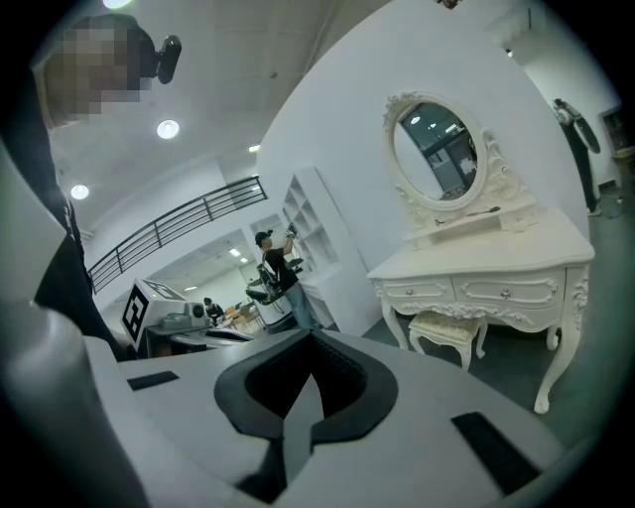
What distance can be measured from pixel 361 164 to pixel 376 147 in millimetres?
191

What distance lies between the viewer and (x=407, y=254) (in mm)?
852

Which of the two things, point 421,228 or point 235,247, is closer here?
point 421,228

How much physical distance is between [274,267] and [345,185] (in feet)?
3.943

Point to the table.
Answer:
(485, 274)

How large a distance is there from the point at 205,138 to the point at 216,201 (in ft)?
5.436

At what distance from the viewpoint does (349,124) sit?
941 mm

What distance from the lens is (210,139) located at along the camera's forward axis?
8.910 feet

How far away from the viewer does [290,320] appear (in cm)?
252.5

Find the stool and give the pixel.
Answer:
[449,333]

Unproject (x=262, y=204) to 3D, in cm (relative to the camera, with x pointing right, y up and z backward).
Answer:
(-142.3, 130.6, -367.7)

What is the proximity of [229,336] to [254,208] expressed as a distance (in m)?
3.986

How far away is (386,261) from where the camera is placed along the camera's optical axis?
3.099 feet

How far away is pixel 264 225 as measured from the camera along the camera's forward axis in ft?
12.379

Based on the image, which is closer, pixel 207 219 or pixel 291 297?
pixel 291 297

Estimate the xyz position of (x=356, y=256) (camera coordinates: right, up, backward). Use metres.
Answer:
(0.409, -0.015, -1.529)

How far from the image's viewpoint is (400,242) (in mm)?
1045

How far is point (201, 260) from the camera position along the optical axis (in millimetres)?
3466

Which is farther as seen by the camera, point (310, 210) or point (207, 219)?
point (207, 219)
